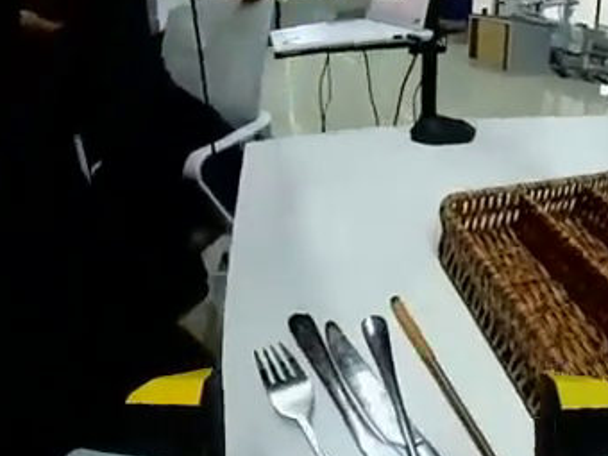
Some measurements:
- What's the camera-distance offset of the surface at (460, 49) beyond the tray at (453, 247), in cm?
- The depth of the surface at (460, 49) exceeds that of the tray at (453, 247) by 492.9cm.
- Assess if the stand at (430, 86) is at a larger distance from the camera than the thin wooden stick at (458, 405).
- yes
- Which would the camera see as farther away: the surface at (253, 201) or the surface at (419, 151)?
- In this photo, of the surface at (253, 201) and the surface at (419, 151), the more distant one is the surface at (419, 151).
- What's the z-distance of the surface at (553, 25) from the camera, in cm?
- Relative to the camera, the surface at (553, 25) sits at a depth of 370.6cm.
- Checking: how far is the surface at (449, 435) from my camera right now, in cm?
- From the lens, the surface at (449, 435) is about 17.8cm away.
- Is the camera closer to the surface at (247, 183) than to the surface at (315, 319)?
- no
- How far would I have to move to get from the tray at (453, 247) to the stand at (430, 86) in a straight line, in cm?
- Straight-line distance, the tray at (453, 247) to the stand at (430, 86): 59.3cm.
